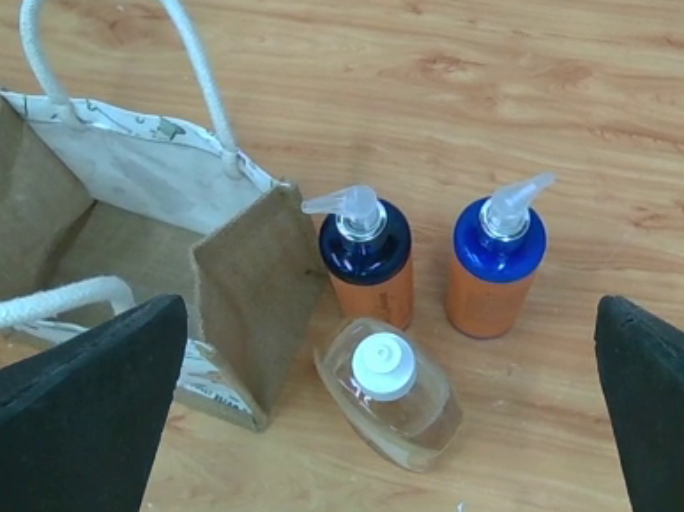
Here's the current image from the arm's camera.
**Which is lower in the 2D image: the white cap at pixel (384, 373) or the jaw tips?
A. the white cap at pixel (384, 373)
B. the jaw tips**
A. the white cap at pixel (384, 373)

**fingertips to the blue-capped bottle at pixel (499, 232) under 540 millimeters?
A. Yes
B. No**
A. Yes

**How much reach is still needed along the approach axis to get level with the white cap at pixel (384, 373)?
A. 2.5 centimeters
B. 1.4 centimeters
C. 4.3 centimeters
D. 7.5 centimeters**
D. 7.5 centimeters

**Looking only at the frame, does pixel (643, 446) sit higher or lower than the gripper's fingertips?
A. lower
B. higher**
A. lower

